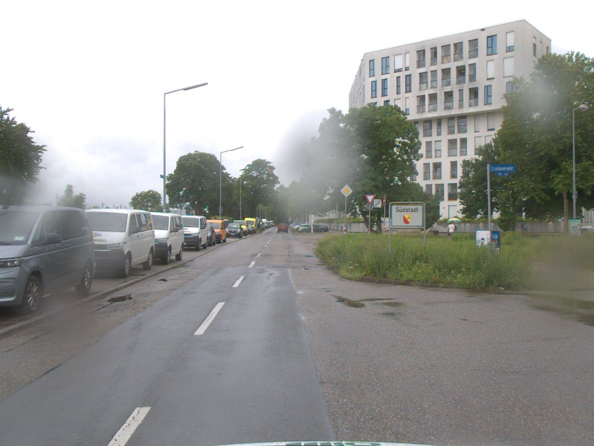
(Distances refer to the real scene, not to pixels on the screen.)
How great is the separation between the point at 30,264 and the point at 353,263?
394 inches

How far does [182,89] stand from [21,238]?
23.3m

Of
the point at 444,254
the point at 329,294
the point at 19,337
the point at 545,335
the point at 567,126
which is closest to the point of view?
the point at 545,335

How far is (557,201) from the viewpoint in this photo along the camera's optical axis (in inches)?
2212

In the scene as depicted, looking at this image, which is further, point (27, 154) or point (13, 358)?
point (27, 154)

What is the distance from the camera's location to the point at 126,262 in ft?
57.8

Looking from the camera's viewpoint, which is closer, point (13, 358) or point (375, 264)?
point (13, 358)

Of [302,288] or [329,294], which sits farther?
[302,288]

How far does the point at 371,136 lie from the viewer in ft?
185

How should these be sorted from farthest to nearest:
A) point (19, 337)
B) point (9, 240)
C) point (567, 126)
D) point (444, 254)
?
point (567, 126)
point (444, 254)
point (9, 240)
point (19, 337)

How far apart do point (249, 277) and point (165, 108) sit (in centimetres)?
1882

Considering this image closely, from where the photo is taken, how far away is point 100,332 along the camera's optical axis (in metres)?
8.79

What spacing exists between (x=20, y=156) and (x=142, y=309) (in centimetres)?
4916

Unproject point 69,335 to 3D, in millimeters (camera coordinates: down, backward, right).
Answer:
(1567, -8814, -3331)

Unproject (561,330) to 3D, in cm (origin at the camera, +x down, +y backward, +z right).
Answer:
(145, -841, 372)

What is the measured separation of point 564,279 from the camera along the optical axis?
14.4m

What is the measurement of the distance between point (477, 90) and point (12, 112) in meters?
55.3

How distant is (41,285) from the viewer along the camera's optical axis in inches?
431

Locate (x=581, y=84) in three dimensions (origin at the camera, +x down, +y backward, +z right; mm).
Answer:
(-11237, -50773, 24179)

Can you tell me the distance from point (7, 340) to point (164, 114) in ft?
83.9

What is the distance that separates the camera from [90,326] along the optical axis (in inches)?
380

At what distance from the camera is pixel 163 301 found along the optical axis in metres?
12.0

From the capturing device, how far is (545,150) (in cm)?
5215
